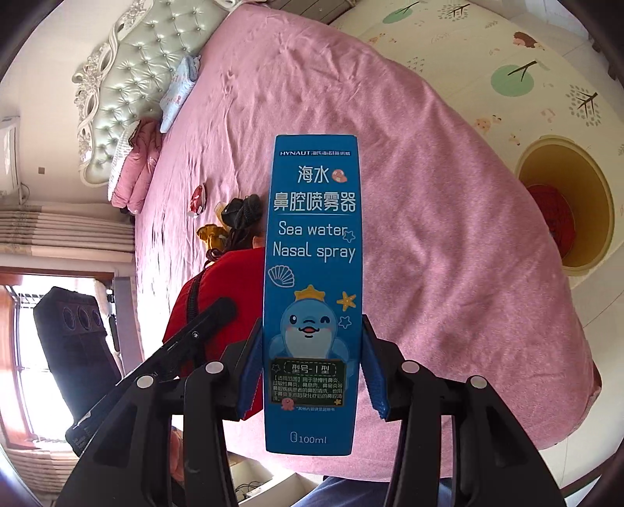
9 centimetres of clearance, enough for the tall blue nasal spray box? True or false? True.
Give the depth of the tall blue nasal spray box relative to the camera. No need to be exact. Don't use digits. Eleven centimetres.
